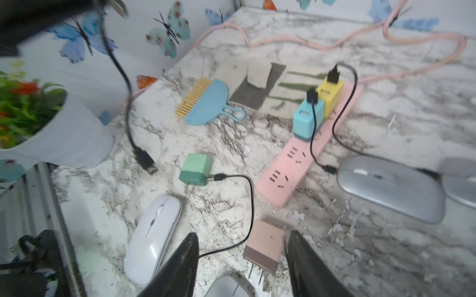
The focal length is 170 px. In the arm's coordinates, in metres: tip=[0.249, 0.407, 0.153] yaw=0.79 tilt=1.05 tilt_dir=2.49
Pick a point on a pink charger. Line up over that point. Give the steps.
Pink charger: at (264, 244)
Where the gripper would land: (262, 252)
Error right in the image ≈ 0.004 m
Error up in the image ≈ 0.009 m
Image right, in the arm's axes = (cos(yaw), sin(yaw)) = (cos(0.79), sin(0.79)) = (0.704, 0.710)
Image up, in the arm's axes = (-sin(yaw), cos(yaw)) = (-0.710, 0.704)
Move = error right × image right + error up × image up = 0.004 × (0.704, 0.710) + 0.009 × (-0.710, 0.704) = (-0.004, 0.009) m
Target = tip + move = (0.249, 0.407) + (-0.004, 0.009) = (0.245, 0.416) m
Distance to move = √((-0.004)² + 0.009²) = 0.010 m
Lined up before the move (within 0.02 m)? 0.010 < 0.02, so yes
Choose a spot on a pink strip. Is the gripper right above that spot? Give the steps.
Pink strip: at (290, 175)
Where the gripper would land: (262, 252)
Error right in the image ≈ 0.045 m
Error up in the image ≈ 0.087 m
Image right, in the arm's axes = (cos(yaw), sin(yaw)) = (cos(0.79), sin(0.79)) = (0.704, 0.710)
Image up, in the arm's axes = (-sin(yaw), cos(yaw)) = (-0.710, 0.704)
Move = error right × image right + error up × image up = 0.045 × (0.704, 0.710) + 0.087 × (-0.710, 0.704) = (-0.030, 0.093) m
Target = tip + move = (0.249, 0.407) + (-0.030, 0.093) = (0.219, 0.500) m
Distance to move = √((-0.030)² + 0.093²) = 0.098 m
Lined up (within 0.02 m)? 0.098 ≥ 0.02, so no
